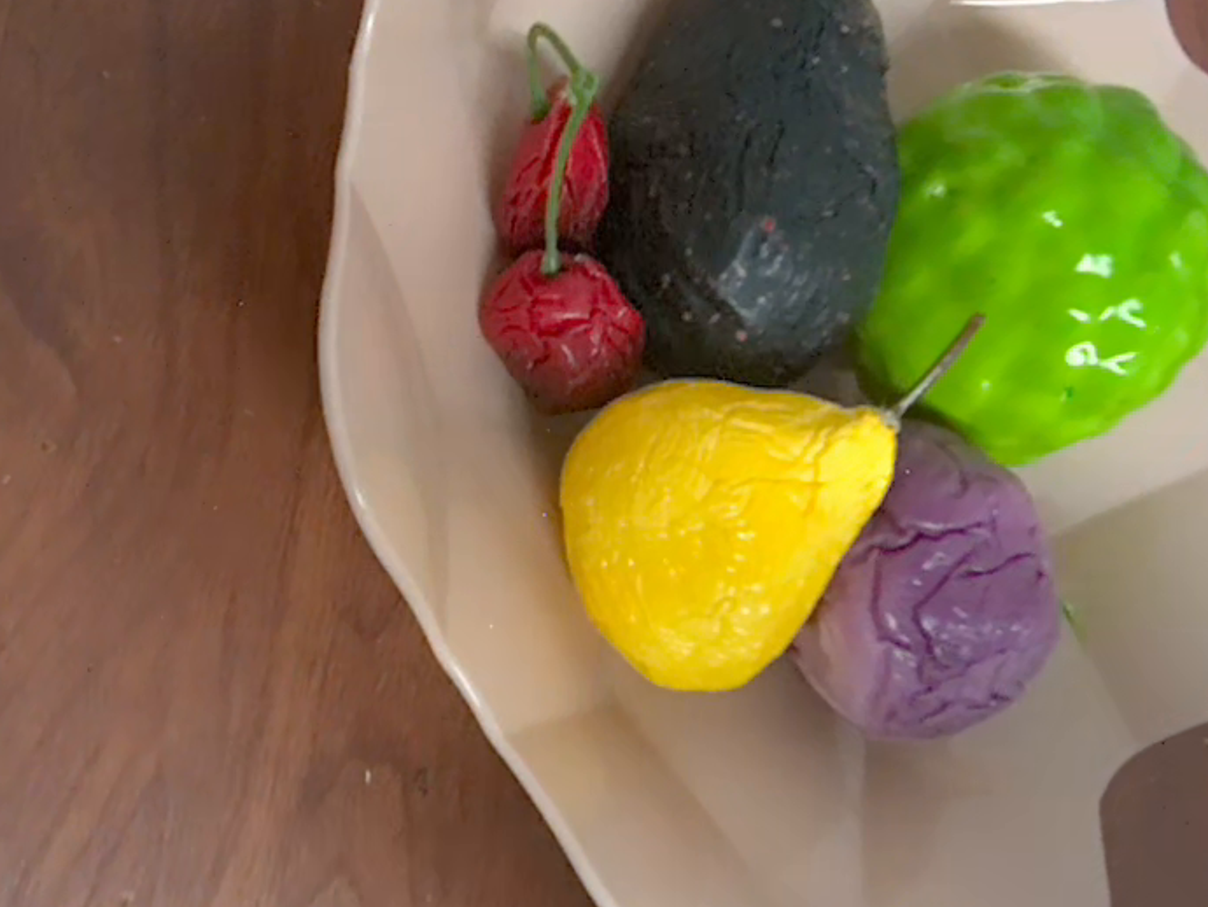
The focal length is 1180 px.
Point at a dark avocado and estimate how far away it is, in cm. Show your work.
Pixel: (748, 223)
Edge pixels: (610, 137), (898, 162)
Size in the image = √((898 - 610)² + (162 - 137)²) = 289 px
True size ≈ 5.5 cm
Depth = focal length · true size / size in the image = 1180 · 5.5 / 289 = 22.5 cm
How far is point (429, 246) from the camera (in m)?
0.212
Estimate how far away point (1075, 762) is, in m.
0.255
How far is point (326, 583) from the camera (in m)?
0.239
